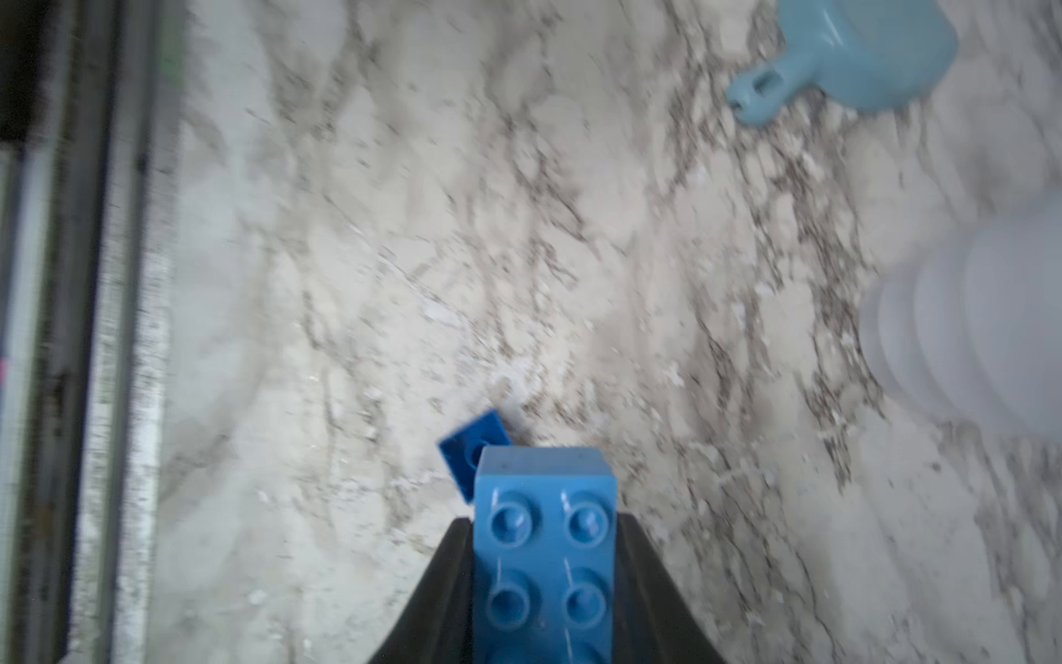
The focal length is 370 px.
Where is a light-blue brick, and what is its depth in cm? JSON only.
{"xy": [543, 535], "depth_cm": 7.9}
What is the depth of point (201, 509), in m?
0.180
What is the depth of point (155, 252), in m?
0.210
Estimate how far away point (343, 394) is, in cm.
19.6
